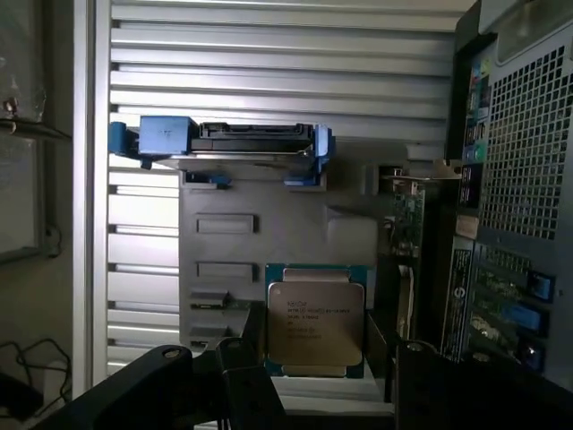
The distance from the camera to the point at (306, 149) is 18cm.
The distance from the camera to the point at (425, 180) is 25cm.
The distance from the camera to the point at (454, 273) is 32cm.
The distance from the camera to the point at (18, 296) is 123cm.
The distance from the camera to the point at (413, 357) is 10cm.
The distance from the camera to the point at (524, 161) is 22cm.
